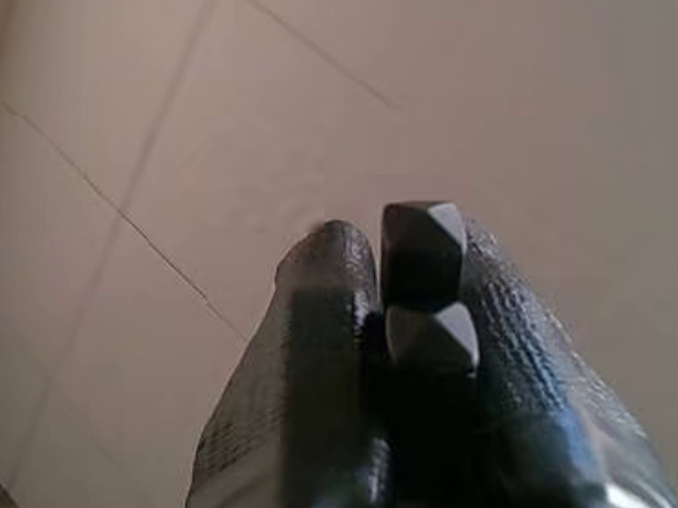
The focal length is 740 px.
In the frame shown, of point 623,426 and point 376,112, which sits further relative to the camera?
point 376,112

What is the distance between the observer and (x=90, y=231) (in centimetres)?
70.9

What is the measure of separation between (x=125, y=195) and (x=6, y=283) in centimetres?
23.7

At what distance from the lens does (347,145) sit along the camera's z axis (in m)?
0.51

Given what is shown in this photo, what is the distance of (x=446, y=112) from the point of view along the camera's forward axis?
0.47 meters

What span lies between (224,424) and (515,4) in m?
0.41

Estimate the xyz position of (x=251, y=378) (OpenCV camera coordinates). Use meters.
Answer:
(-0.008, 0.011, 0.068)

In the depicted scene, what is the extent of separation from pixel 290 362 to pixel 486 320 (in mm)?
19

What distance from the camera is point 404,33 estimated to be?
1.531 ft

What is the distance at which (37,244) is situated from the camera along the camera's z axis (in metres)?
0.76

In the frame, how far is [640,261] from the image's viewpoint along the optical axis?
0.43m

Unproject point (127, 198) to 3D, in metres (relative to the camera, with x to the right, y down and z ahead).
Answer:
(-0.192, -0.050, 0.663)

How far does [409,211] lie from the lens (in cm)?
7.6

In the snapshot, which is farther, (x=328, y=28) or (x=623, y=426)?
(x=328, y=28)

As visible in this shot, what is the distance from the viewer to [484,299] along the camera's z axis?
72 millimetres

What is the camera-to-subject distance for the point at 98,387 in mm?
765

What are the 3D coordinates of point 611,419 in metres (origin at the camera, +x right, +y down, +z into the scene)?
(0.023, 0.014, 0.064)

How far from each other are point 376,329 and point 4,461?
95.3 centimetres

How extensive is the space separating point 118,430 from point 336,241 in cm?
73.8
